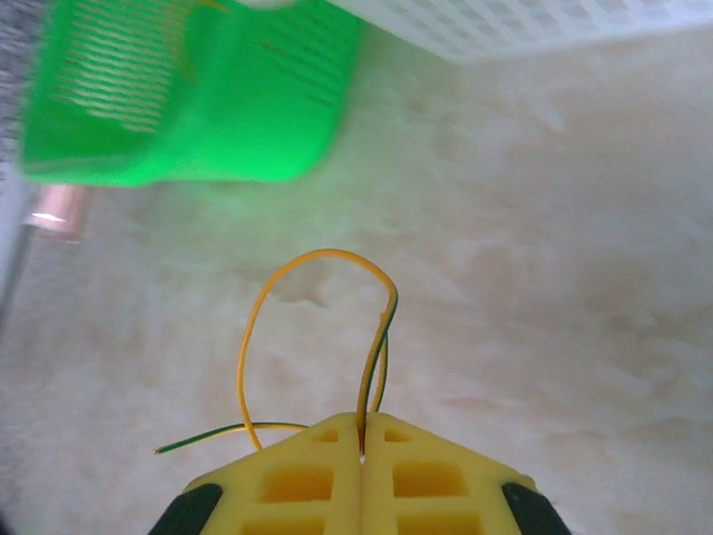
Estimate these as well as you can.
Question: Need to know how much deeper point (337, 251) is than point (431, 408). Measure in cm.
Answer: Roughly 5.0 centimeters

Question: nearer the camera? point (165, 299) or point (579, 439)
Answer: Point (579, 439)

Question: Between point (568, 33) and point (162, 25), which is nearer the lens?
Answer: Point (568, 33)

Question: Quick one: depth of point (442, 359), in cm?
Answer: Roughly 18.3 centimeters

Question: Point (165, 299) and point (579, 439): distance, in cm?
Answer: Roughly 28.6 centimeters

